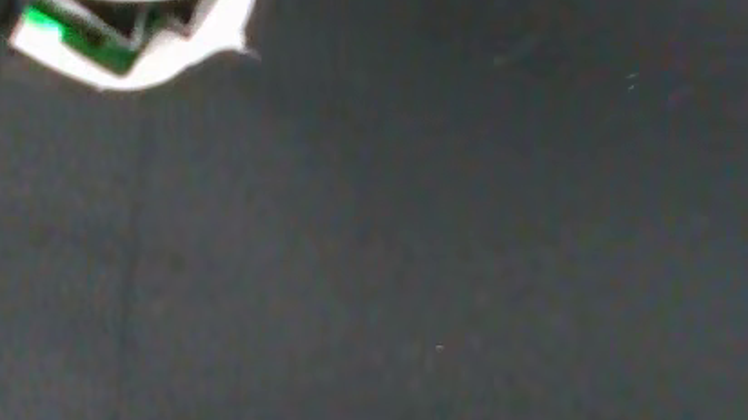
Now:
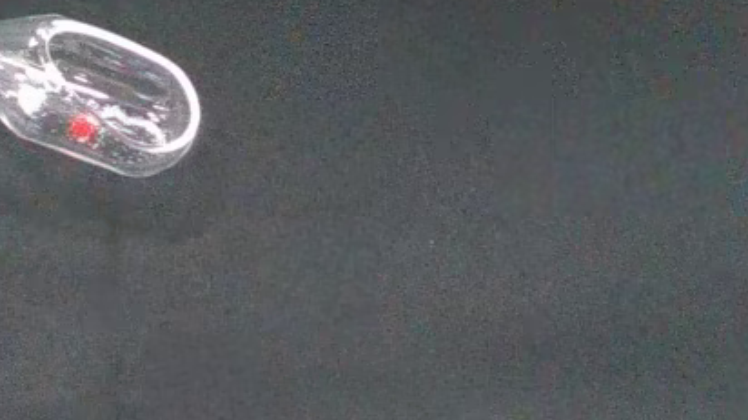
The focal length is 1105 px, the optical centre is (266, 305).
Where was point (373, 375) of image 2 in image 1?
out of view
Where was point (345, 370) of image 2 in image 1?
out of view
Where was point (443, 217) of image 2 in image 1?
[456, 320]
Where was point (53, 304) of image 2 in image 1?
[55, 346]
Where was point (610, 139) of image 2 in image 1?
[624, 269]
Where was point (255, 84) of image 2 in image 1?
[289, 149]
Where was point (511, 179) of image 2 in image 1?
[525, 292]
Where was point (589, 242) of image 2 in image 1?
[591, 371]
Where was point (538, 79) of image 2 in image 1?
[563, 195]
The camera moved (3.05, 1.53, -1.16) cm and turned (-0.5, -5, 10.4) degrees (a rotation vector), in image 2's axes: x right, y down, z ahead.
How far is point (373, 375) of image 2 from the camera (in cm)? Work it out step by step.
In image 1: out of view, so can't triangulate
Estimated depth: about 30.2 cm
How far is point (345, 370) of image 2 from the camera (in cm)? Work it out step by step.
In image 1: out of view, so can't triangulate
Estimated depth: about 30.2 cm
